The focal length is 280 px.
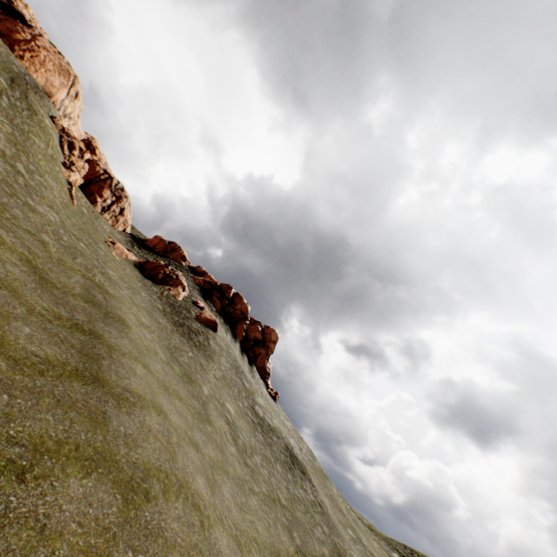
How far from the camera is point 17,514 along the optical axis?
4629 millimetres

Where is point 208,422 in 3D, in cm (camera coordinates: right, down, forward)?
(-411, 844, 1633)

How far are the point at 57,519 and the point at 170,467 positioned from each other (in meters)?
4.05

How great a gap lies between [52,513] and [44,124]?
104 ft

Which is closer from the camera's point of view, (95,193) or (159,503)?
(159,503)

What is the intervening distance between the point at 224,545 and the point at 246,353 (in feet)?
112

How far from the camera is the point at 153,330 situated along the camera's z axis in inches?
776

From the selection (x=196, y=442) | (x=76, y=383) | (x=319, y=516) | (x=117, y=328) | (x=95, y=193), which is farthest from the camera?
(x=95, y=193)

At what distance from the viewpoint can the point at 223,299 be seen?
40438mm

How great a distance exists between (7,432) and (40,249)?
37.0 feet

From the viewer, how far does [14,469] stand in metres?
5.11

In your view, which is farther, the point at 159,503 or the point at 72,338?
the point at 72,338

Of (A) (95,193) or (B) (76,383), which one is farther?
(A) (95,193)

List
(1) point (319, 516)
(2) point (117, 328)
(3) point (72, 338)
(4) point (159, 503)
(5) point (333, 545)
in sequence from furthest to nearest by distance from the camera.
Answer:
(1) point (319, 516)
(5) point (333, 545)
(2) point (117, 328)
(3) point (72, 338)
(4) point (159, 503)

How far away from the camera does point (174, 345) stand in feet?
69.7

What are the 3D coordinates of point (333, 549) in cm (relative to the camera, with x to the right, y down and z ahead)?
(376, 1845, 1895)

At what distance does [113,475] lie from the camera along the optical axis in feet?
21.9

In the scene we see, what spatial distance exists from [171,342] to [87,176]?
27.7 meters

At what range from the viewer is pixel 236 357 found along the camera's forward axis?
32.0 m

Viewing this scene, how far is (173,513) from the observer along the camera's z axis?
7457 mm

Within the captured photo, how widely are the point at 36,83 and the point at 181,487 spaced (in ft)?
139

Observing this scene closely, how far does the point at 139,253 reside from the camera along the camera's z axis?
37156 millimetres

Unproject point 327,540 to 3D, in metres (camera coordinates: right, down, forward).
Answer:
(3.39, 18.08, 19.19)
